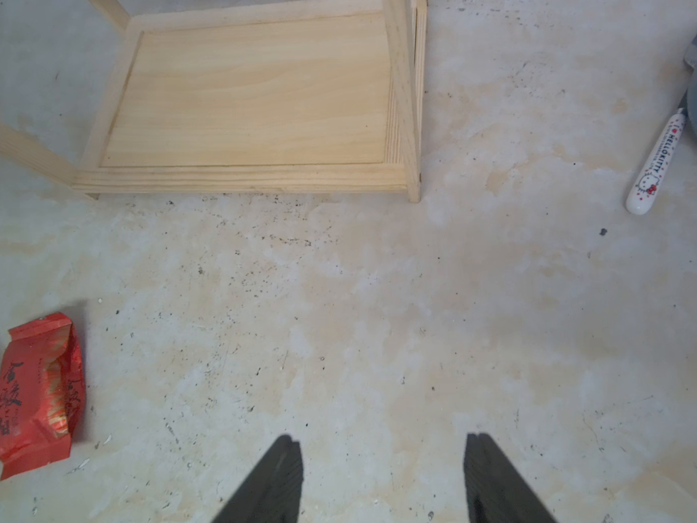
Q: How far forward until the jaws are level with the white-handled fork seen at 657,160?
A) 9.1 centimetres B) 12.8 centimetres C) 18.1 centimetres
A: C
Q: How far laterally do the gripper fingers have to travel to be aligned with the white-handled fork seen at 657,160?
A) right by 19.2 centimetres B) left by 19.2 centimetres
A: A
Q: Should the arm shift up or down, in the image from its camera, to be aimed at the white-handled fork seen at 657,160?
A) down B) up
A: B
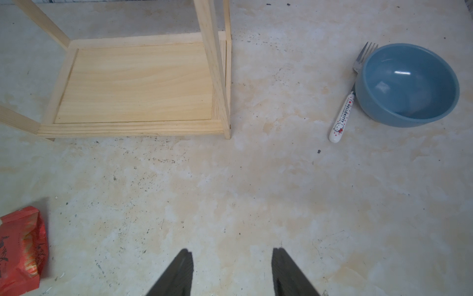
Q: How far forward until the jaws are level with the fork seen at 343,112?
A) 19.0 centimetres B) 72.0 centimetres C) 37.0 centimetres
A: A
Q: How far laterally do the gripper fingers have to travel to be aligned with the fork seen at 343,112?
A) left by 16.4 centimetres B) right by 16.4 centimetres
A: B
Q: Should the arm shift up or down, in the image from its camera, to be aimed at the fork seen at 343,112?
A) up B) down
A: A
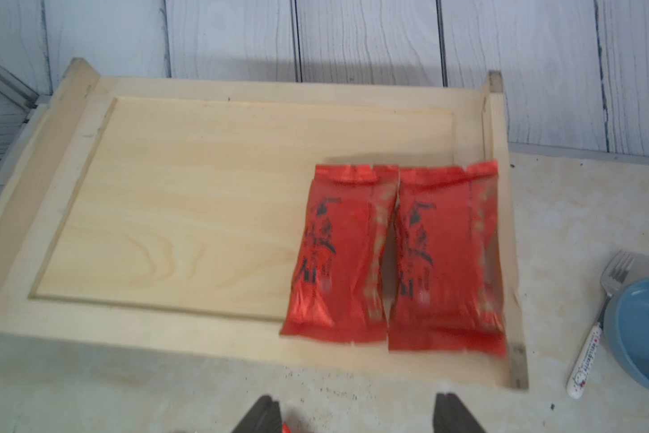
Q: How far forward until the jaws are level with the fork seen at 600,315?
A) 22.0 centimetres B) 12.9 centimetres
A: A
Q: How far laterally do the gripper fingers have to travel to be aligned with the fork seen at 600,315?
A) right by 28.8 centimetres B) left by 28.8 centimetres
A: A
